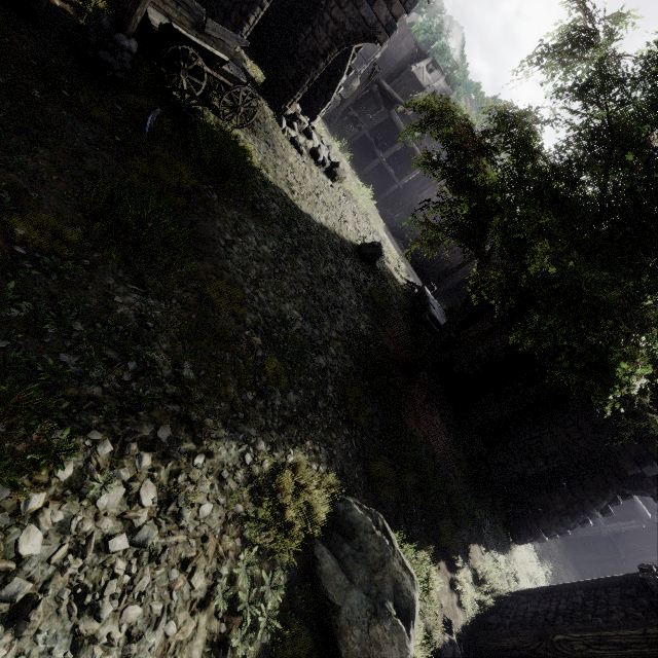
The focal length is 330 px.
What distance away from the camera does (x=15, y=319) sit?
3.40m

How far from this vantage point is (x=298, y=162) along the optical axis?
13219 millimetres

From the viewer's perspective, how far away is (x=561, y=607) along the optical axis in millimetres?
7395

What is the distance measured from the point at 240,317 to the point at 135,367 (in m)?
2.24

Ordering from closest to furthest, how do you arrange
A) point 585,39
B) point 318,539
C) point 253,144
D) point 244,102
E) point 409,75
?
point 318,539, point 585,39, point 244,102, point 253,144, point 409,75

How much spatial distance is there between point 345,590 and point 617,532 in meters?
22.8

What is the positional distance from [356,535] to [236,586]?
194 cm

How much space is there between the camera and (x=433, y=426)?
11672 millimetres

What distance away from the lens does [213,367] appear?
5.12 m

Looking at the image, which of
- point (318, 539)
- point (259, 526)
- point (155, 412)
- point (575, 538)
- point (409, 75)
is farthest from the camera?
point (409, 75)

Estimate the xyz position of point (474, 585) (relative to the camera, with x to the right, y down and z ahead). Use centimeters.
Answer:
(369, 650, 834)

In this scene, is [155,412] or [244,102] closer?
[155,412]

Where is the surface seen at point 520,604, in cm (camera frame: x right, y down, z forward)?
(474, 681, 814)

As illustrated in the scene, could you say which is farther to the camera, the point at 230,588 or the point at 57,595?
the point at 230,588

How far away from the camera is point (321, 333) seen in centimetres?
838

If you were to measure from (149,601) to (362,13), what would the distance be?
16582 millimetres

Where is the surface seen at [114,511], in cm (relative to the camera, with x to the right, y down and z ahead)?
(-215, 183, 329)

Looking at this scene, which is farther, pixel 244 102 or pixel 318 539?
pixel 244 102

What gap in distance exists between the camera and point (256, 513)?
447 centimetres

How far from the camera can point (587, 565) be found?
1978 centimetres

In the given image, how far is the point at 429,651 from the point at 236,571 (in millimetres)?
4257

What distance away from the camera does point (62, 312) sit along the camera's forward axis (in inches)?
147

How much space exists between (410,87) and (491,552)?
137 ft
